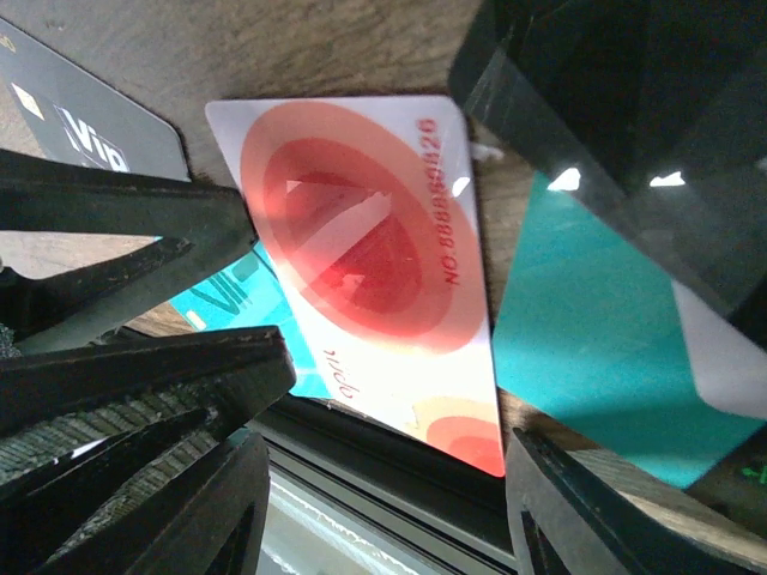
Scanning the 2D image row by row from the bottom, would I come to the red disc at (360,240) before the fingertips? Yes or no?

No.

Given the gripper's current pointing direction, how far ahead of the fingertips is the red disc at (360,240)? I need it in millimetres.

About 9 millimetres.

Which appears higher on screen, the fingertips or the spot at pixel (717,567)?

The fingertips are higher in the shot.

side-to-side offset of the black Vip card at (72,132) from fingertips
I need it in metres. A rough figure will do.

About 0.09 metres left, I think.

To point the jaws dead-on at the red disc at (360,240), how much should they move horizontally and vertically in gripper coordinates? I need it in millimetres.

You'd move 6 millimetres left and 43 millimetres up.

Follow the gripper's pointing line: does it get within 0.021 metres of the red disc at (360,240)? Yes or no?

no

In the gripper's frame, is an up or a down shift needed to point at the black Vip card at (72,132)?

It's up in the gripper's frame.

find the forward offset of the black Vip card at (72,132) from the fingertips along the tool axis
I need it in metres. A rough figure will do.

0.07 metres forward.

